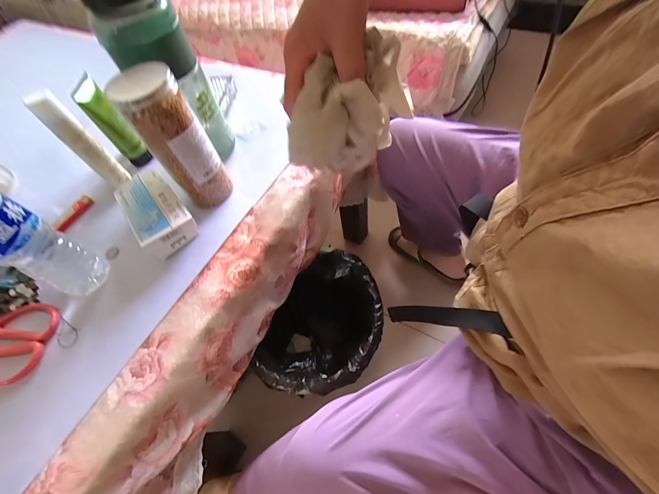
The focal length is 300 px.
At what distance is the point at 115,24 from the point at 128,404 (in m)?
0.440

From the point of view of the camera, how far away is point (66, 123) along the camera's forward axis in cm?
39.7

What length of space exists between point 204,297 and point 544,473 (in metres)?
0.411

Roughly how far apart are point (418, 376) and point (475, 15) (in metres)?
0.839

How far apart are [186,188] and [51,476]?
1.144ft

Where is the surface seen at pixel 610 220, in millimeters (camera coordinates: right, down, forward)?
(135, -13, 142)

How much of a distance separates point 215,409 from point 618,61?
0.540 metres

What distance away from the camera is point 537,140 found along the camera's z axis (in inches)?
7.75

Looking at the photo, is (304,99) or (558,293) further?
(304,99)

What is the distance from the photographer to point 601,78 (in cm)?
16.4

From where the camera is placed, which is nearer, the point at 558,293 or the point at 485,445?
the point at 558,293

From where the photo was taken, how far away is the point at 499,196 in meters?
0.311

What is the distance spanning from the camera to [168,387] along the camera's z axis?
0.341 m

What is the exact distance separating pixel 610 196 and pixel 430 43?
2.236ft

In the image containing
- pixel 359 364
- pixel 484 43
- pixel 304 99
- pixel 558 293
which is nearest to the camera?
pixel 558 293

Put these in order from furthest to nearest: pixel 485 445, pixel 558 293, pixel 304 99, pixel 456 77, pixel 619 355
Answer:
pixel 456 77, pixel 485 445, pixel 304 99, pixel 558 293, pixel 619 355

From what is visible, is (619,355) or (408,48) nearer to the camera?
(619,355)

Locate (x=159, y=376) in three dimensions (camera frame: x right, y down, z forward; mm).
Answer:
(-196, 149, 341)

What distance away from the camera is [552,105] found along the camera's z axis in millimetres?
195

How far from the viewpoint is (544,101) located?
20.7cm

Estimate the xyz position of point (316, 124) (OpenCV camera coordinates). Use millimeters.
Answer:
(-10, -99, 239)

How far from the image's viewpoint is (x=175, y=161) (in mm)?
379

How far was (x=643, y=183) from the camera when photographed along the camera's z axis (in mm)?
135
